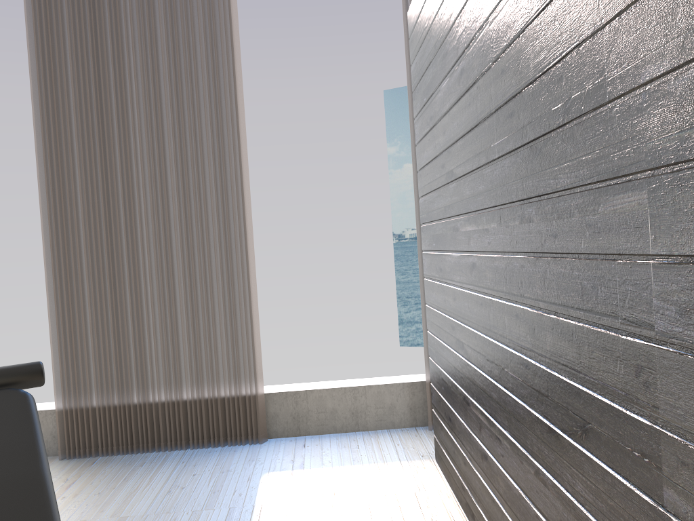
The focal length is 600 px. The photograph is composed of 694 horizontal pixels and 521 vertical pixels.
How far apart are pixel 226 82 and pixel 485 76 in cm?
197

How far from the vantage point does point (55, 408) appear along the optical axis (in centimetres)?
327

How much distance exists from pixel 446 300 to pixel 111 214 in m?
1.93

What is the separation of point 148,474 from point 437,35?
242cm

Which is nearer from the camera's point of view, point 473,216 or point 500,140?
point 500,140

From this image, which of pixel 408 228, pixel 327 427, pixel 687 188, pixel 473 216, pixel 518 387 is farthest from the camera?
pixel 408 228

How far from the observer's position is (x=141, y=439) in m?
3.29

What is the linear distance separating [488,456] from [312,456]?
1.38m

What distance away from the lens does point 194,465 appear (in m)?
3.06

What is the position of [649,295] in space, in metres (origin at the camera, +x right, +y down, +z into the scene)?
(0.46, 0.05, 0.91)

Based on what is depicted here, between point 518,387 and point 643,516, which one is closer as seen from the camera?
point 643,516

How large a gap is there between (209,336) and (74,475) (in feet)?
3.10

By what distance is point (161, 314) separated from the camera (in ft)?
10.8

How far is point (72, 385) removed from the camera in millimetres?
3263

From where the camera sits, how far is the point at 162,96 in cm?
327

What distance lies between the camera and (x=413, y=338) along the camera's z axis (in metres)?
34.3

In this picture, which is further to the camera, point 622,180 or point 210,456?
point 210,456

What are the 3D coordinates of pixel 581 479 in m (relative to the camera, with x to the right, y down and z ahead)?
(0.47, 0.44, 1.20)

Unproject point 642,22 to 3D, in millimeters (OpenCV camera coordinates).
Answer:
(430, -346, 874)

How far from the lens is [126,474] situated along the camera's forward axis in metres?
2.99

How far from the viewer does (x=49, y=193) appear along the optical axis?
10.6 ft

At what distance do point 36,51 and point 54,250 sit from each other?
1.07 meters

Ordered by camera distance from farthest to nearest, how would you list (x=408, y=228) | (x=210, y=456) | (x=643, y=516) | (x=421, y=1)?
(x=408, y=228), (x=210, y=456), (x=421, y=1), (x=643, y=516)
